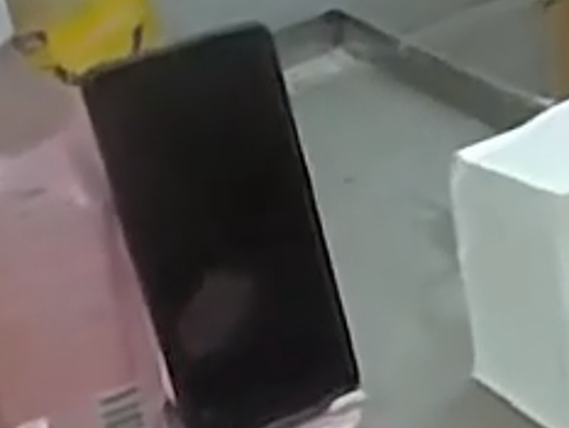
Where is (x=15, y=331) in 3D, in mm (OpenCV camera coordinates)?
(-100, 44, 532)

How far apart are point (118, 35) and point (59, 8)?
0.03 meters

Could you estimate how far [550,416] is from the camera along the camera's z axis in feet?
1.82

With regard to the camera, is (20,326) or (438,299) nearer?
(20,326)

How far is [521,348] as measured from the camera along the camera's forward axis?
0.56 meters

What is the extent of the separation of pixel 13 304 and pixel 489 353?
0.651 ft

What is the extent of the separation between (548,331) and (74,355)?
0.18 metres

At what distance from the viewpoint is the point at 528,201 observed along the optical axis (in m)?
0.52

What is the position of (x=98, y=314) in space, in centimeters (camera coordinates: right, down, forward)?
(-7.1, 3.9, 54.7)

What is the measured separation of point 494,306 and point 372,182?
0.786 feet

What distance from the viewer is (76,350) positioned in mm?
546

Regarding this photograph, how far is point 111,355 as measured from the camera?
1.831ft

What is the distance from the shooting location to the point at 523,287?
544 mm

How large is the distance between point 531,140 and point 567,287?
70 millimetres

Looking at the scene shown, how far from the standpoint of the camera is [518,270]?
0.54 m

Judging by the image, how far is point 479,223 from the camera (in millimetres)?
557

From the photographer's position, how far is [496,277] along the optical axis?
55.9 centimetres

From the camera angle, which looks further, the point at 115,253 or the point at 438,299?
the point at 438,299

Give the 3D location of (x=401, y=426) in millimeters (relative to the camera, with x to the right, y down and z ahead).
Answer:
(53, 96, 623)

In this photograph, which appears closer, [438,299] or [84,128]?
[84,128]

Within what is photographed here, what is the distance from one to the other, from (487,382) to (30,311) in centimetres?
19.5
